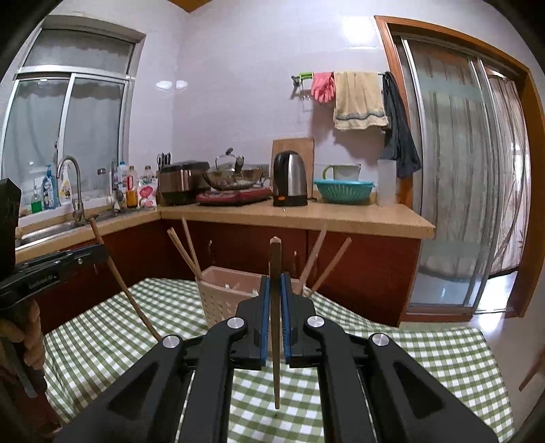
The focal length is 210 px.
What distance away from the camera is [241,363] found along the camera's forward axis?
6.0 cm

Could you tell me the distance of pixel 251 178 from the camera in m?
1.01

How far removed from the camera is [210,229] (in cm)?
82.9

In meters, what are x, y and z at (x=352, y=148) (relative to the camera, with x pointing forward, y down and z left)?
(1.048, -0.455, -0.438)

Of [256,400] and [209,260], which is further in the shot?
[209,260]

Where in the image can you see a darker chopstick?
(275,375)

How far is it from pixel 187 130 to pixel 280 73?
2.825 feet

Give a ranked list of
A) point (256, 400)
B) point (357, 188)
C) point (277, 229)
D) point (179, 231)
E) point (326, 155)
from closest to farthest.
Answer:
point (256, 400)
point (277, 229)
point (357, 188)
point (179, 231)
point (326, 155)

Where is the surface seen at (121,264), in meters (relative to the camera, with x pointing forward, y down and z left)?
(0.732, 0.151, 0.673)

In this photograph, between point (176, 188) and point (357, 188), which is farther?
point (176, 188)

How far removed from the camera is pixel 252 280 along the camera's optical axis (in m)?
0.37

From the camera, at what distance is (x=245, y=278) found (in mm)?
374

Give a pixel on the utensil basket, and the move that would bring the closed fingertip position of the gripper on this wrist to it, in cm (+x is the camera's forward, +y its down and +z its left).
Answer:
(225, 300), offset (19.4, 7.9, 8.1)

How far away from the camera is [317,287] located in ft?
1.04

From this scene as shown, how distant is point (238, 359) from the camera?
0.06 meters

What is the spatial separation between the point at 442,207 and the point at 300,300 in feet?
5.00

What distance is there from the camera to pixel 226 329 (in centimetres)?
7.0

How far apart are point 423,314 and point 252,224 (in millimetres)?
1432

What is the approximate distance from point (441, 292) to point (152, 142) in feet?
8.42
